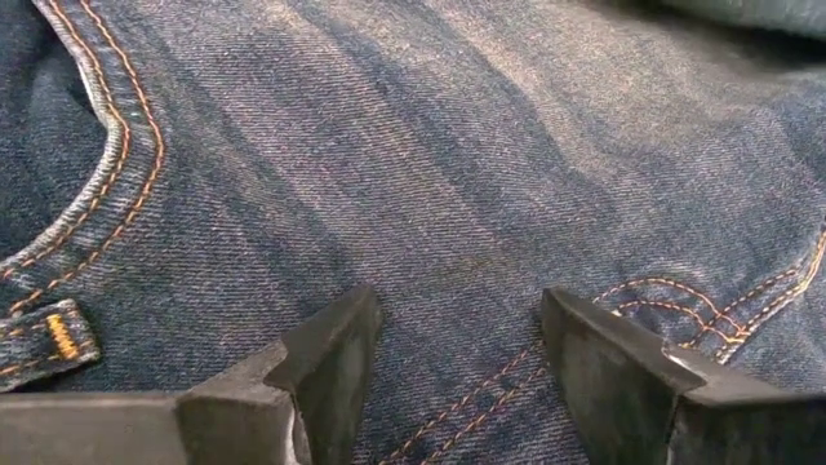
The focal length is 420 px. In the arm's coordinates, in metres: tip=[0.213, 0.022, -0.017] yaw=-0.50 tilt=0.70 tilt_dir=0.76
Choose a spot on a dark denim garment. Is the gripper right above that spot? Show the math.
Dark denim garment: pixel (462, 154)
Where the gripper would land: (455, 309)
Error right in the image: about 0.005 m
Error up in the image: about 0.046 m
Image right, in the arm's axes = (cos(yaw), sin(yaw)) = (cos(-0.50), sin(-0.50)) = (0.878, -0.479)
Image up, in the arm's axes = (-sin(yaw), cos(yaw)) = (0.479, 0.878)
Move = error right * image right + error up * image up = 0.005 * (0.878, -0.479) + 0.046 * (0.479, 0.878) = (0.026, 0.038) m
Goal = tip + move = (0.213, 0.022) + (0.026, 0.038) = (0.239, 0.060) m
Length of the move = sqrt(0.026^2 + 0.038^2) = 0.046 m
Lined up (within 0.02 m)? 0.046 >= 0.02, so no
